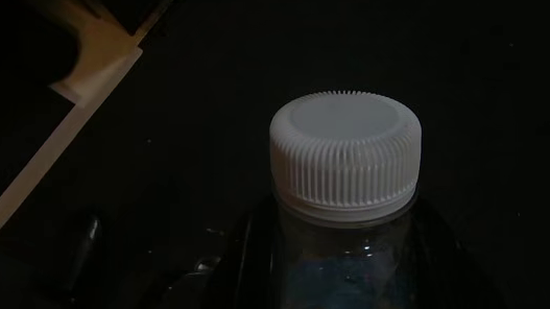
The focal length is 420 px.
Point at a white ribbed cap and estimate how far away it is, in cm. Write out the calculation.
Location: (345, 148)
Edge pixels: (271, 158), (420, 158)
Size in pixels = 420 - 271 = 149 px
Real size ≈ 2.6 cm
Depth = focal length × real size / size in pixels = 420 × 2.6 / 149 = 7.3 cm
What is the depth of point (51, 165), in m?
0.545
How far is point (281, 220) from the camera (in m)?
0.078
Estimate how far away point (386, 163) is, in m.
0.068
